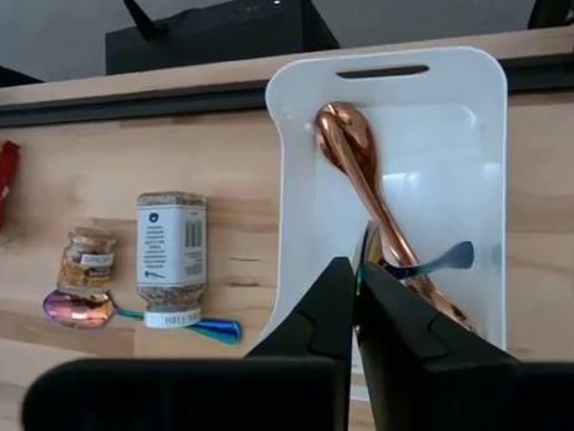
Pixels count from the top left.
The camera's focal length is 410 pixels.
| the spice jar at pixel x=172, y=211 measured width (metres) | 0.05 |
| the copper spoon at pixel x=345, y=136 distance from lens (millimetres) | 298 |
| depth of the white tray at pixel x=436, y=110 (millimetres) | 293 |
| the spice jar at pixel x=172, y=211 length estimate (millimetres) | 105 |
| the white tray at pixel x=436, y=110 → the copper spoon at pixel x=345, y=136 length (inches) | 3 |
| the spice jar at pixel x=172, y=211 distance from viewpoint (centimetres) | 32 |
